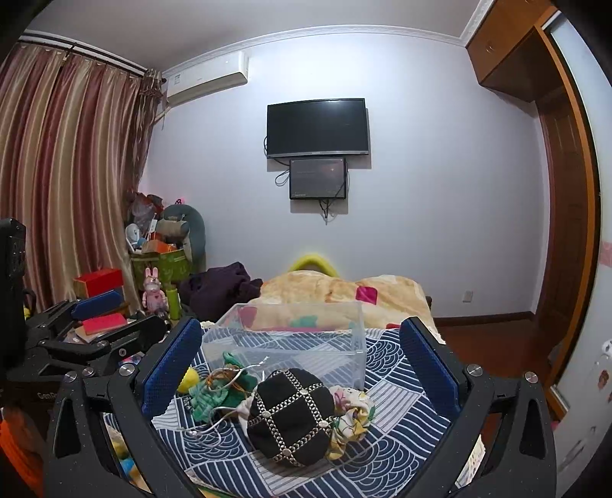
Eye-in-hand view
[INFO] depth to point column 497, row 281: 1.44 metres
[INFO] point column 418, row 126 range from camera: 1.38 metres
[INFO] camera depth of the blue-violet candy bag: no blue-violet candy bag in this image
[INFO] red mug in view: no
